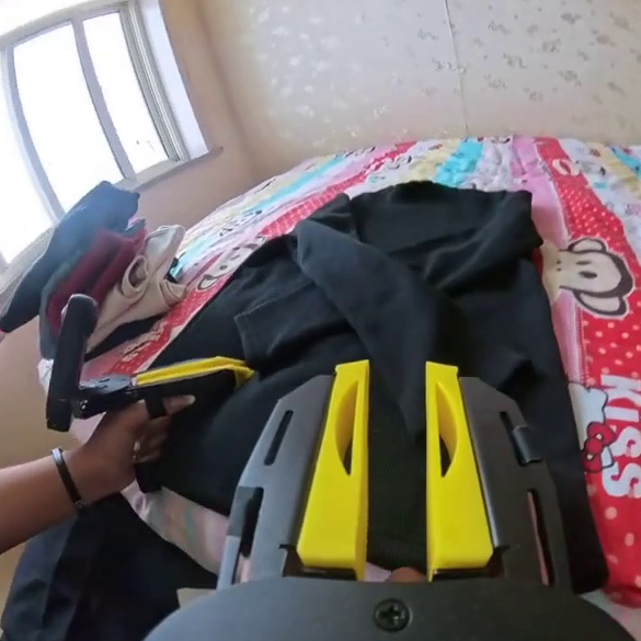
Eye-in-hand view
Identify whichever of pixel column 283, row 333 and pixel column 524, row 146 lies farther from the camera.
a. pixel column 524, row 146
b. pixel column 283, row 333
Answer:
a. pixel column 524, row 146
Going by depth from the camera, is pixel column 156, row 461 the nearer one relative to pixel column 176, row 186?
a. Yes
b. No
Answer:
a. Yes
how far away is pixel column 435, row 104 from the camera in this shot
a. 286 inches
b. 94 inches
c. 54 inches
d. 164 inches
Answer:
c. 54 inches
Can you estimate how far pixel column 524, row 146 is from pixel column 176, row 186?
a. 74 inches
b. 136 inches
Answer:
a. 74 inches
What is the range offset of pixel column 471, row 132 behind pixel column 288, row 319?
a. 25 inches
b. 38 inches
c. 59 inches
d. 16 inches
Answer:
b. 38 inches
